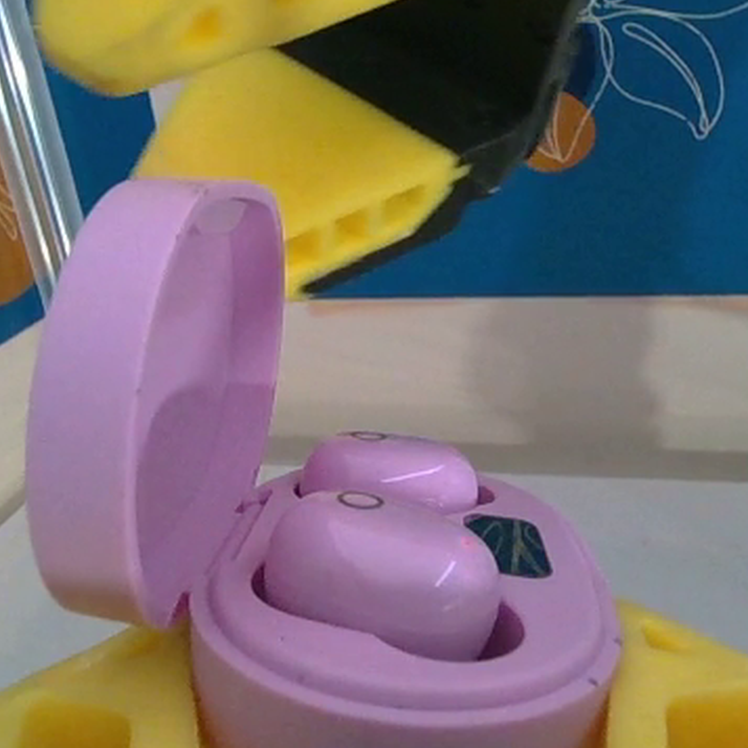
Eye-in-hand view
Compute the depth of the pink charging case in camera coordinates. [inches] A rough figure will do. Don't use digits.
two inches
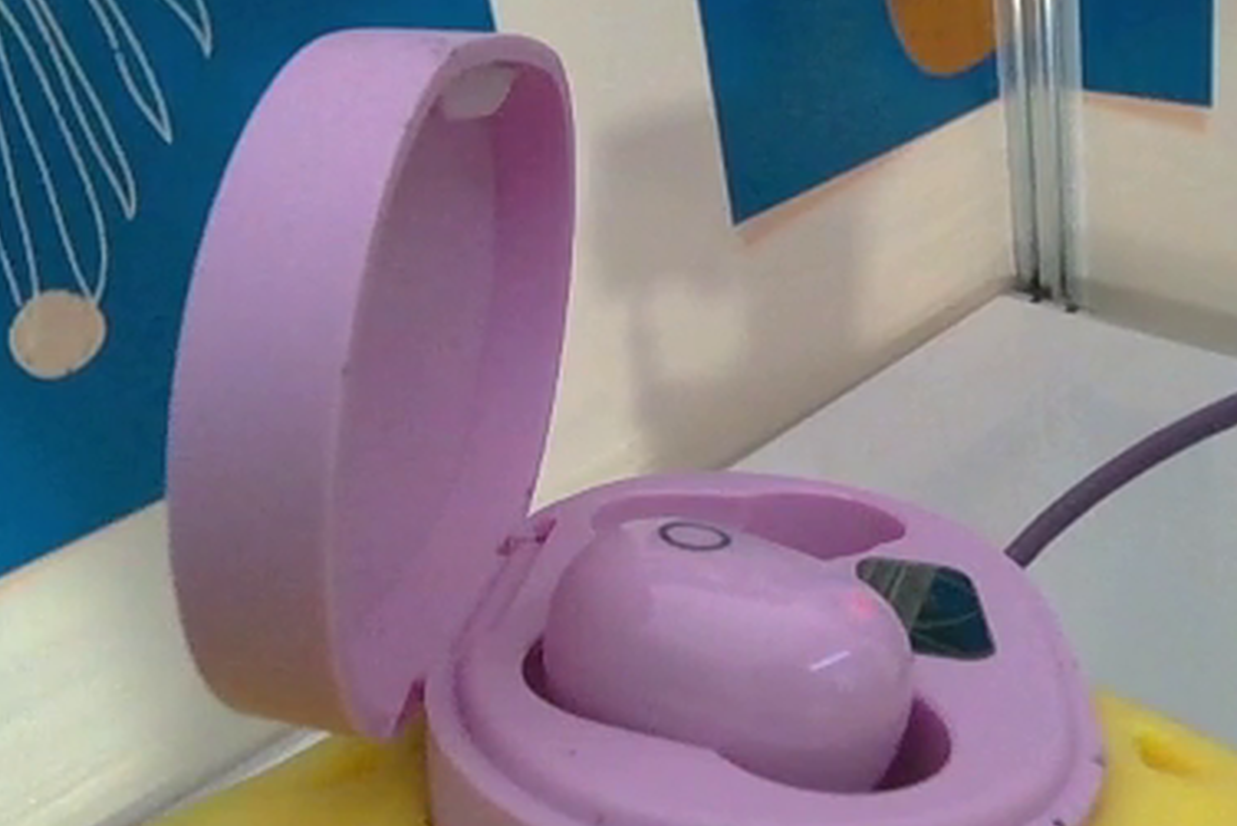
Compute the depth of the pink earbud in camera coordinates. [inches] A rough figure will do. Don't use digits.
three inches
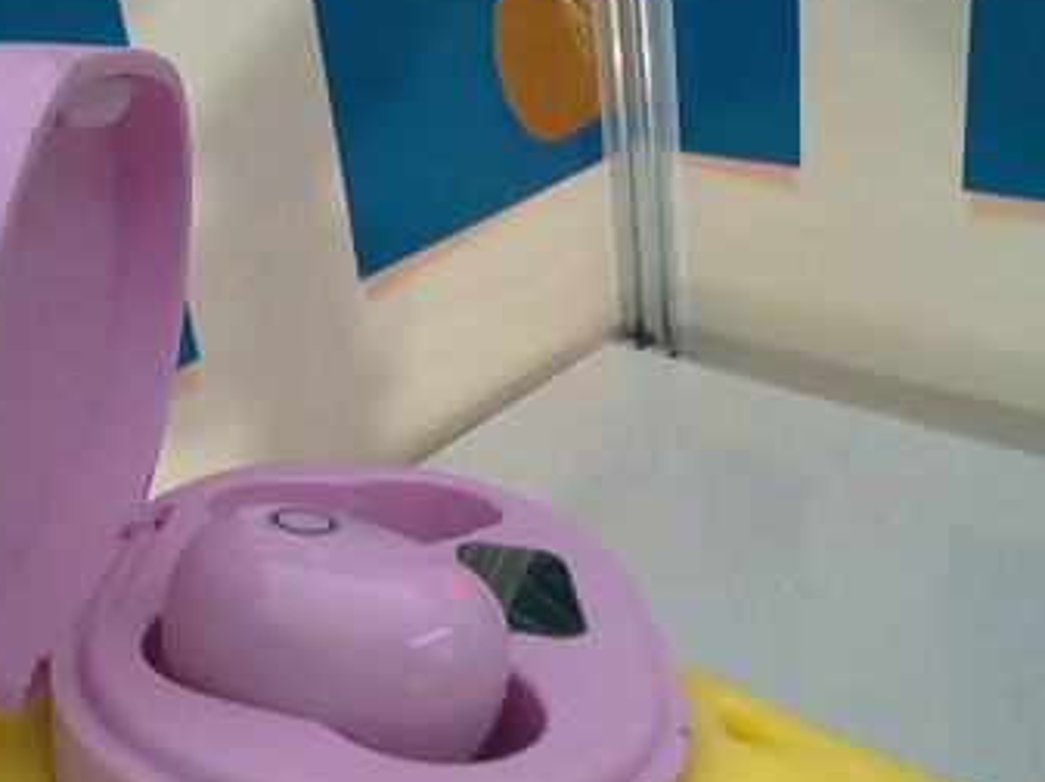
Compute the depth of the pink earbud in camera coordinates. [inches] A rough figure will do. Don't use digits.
three inches
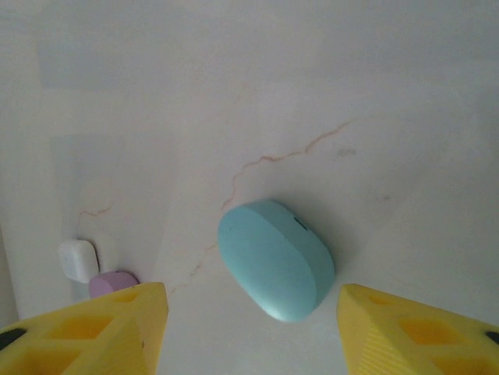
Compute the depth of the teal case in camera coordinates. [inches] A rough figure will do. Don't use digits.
five inches
